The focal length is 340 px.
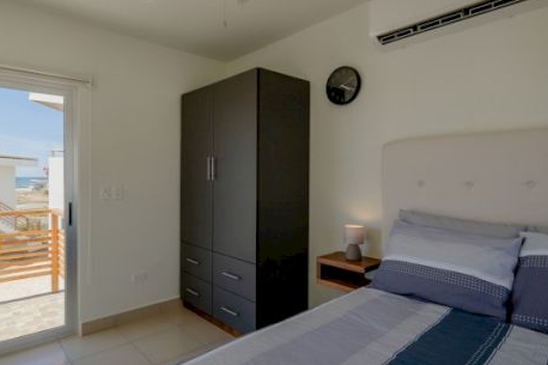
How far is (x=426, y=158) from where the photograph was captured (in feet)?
7.01

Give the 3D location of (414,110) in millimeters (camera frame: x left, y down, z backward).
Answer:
(-917, -474, -2290)

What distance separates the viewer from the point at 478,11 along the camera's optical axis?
1.90 metres

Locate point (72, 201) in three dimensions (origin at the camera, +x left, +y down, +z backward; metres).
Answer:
(1.62, 0.15, -2.58)

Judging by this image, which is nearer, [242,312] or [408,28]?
[408,28]

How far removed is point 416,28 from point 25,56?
266 cm

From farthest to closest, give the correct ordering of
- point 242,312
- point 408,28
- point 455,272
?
point 242,312, point 408,28, point 455,272

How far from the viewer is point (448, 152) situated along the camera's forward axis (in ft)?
6.74

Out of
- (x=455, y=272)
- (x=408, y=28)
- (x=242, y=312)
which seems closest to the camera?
(x=455, y=272)

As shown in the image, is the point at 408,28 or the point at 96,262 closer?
the point at 408,28

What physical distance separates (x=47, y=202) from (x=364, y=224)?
97.2 inches

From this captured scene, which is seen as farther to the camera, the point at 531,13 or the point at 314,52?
the point at 314,52

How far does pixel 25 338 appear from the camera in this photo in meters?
2.35

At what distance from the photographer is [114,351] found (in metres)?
2.37

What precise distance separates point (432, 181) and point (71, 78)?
105 inches

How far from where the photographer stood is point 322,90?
277 cm

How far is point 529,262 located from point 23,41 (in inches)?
130

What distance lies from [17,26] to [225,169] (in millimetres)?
1796

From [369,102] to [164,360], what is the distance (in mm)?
2340

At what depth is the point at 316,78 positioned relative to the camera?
2801 mm

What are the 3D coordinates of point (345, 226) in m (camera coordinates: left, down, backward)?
(-0.50, 0.32, -2.46)

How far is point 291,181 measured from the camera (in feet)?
8.87

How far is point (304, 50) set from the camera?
113 inches
